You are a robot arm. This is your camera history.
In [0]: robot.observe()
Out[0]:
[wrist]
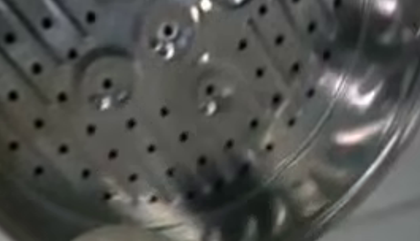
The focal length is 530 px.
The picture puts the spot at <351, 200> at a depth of 35 centimeters.
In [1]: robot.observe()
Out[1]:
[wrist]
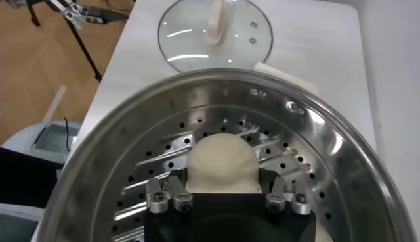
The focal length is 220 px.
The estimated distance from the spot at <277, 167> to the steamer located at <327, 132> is 7 centimeters.
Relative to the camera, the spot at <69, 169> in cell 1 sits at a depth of 19 centimeters.
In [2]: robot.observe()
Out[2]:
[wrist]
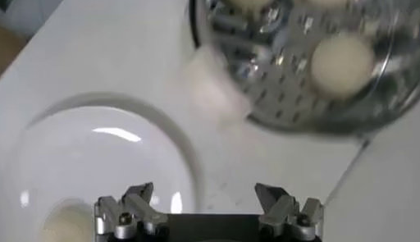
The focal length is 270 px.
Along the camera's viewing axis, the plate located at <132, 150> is 45 centimeters out.
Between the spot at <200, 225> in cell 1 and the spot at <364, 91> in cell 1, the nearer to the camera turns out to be the spot at <200, 225> in cell 1.
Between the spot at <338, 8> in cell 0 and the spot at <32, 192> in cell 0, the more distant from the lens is the spot at <338, 8> in cell 0.
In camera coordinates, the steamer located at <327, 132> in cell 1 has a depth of 22 centimeters.
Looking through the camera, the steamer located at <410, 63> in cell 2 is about 35 centimeters away.
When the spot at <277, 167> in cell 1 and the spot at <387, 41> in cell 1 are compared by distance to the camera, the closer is the spot at <277, 167> in cell 1.
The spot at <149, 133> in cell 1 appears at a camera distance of 27 centimeters.
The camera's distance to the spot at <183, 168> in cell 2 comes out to 48 centimeters.
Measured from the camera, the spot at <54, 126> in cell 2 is 41 centimeters away.
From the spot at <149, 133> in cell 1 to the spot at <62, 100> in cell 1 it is 136 centimeters.
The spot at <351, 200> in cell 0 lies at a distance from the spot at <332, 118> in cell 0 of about 7 centimeters.
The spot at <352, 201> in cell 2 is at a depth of 55 centimeters.
